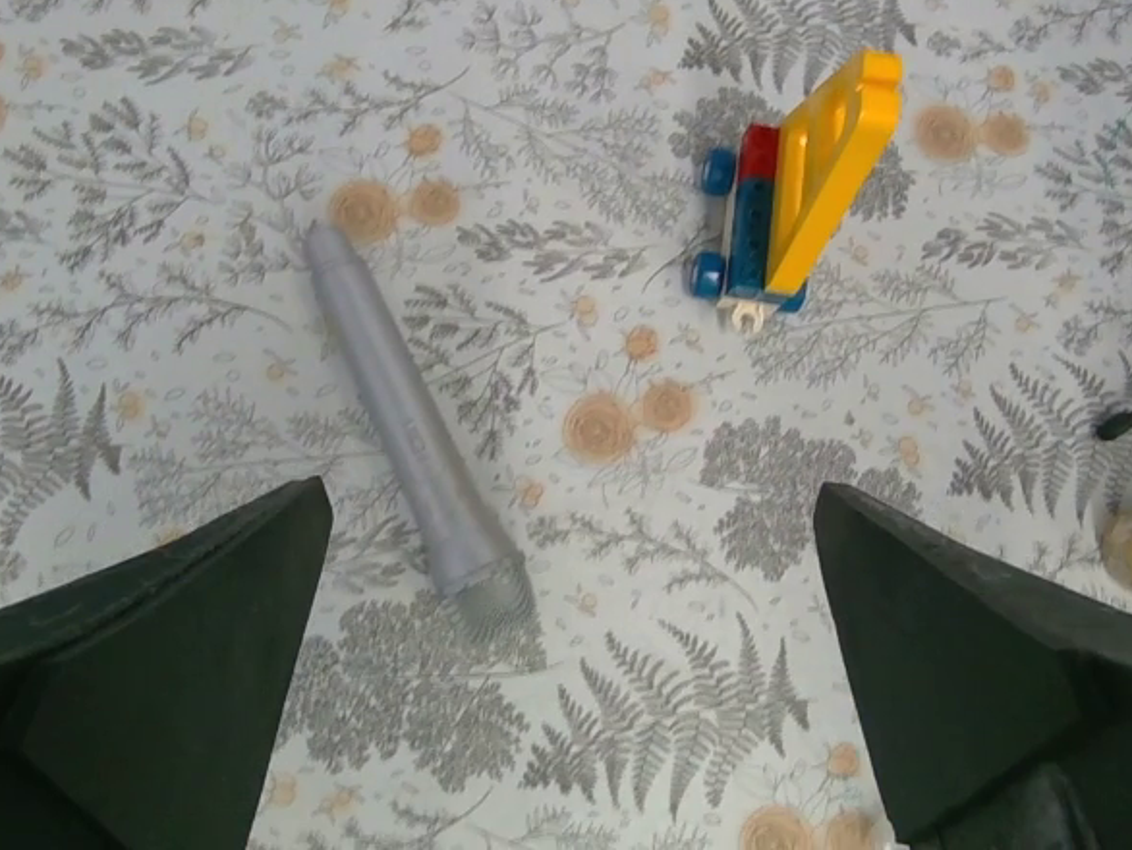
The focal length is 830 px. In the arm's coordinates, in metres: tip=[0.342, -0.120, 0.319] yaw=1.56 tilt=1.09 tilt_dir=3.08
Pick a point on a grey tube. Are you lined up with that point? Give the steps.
Grey tube: at (406, 427)
Going straight down, the gripper lands at: (519, 546)
Error right in the picture: about -0.058 m
Error up in the picture: about 0.058 m
Picture right, in the arm's axes = (cos(yaw), sin(yaw)) = (cos(1.56), sin(1.56)) = (0.011, 1.000)
Picture up, in the arm's axes = (-sin(yaw), cos(yaw)) = (-1.000, 0.011)
Move = error right * picture right + error up * picture up = -0.058 * (0.011, 1.000) + 0.058 * (-1.000, 0.011) = (-0.059, -0.057) m
New position = tip + move = (0.342, -0.120) + (-0.059, -0.057) = (0.283, -0.177) m
Distance to move = sqrt((-0.059)^2 + (-0.057)^2) = 0.082 m
Lined up (within 0.02 m)? 0.082 >= 0.02, so no
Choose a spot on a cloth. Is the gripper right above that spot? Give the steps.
Cloth: at (145, 116)
Going straight down, the gripper lands at: (519, 546)
Error right in the picture: about -0.217 m
Error up in the picture: about 0.241 m
Picture right, in the arm's axes = (cos(yaw), sin(yaw)) = (cos(1.56), sin(1.56)) = (0.011, 1.000)
Picture up, in the arm's axes = (-sin(yaw), cos(yaw)) = (-1.000, 0.011)
Move = error right * picture right + error up * picture up = -0.217 * (0.011, 1.000) + 0.241 * (-1.000, 0.011) = (-0.243, -0.214) m
New position = tip + move = (0.342, -0.120) + (-0.243, -0.214) = (0.099, -0.334) m
Distance to move = sqrt((-0.243)^2 + (-0.214)^2) = 0.324 m
Lined up (within 0.02 m)? 0.324 >= 0.02, so no
